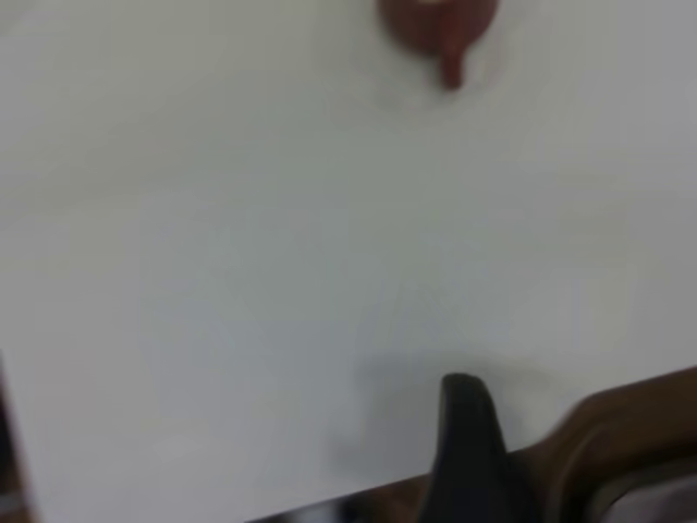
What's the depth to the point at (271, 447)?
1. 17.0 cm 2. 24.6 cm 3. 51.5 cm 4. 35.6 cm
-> 3
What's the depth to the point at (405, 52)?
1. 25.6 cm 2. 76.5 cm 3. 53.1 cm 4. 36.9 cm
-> 3
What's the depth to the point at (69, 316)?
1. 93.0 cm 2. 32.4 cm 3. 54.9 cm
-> 3
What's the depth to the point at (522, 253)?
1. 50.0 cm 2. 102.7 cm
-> 1
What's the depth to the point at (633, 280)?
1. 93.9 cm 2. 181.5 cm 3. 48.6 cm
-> 3
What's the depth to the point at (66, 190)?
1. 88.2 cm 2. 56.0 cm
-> 2
